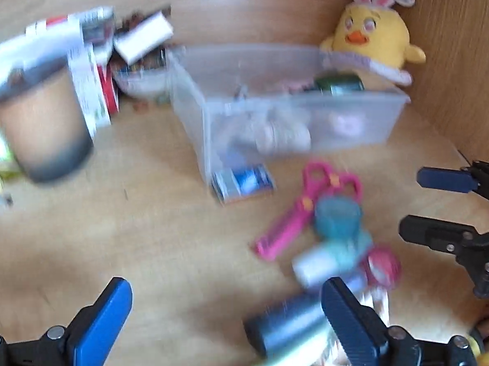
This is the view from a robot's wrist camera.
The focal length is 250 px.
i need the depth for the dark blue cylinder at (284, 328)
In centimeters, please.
12.4

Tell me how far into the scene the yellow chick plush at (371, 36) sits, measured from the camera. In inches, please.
11.3

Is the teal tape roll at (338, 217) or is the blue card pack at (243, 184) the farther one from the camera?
blue card pack

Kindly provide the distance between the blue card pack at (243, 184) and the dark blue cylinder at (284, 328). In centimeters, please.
12.6

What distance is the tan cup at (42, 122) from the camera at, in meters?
0.168

